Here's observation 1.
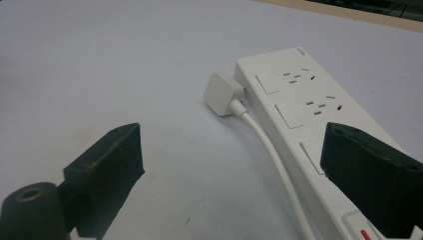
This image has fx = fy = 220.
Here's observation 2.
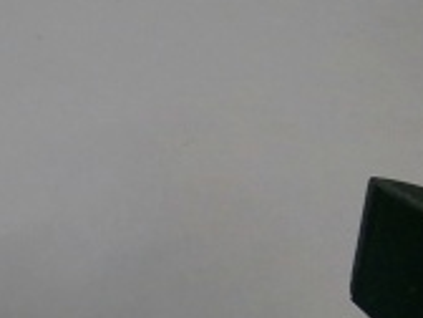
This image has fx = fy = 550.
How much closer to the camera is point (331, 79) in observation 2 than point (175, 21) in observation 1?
11.7 centimeters
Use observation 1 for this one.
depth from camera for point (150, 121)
About 22.6 centimeters
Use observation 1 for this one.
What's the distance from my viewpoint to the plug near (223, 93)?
About 21.2 centimeters
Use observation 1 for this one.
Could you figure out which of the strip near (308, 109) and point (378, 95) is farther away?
Point (378, 95)
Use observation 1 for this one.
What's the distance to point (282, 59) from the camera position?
About 24.8 centimeters
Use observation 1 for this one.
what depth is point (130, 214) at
About 16.8 centimeters
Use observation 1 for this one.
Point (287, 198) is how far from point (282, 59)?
About 15.3 centimeters
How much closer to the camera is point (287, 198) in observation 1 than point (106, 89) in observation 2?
2.8 centimeters
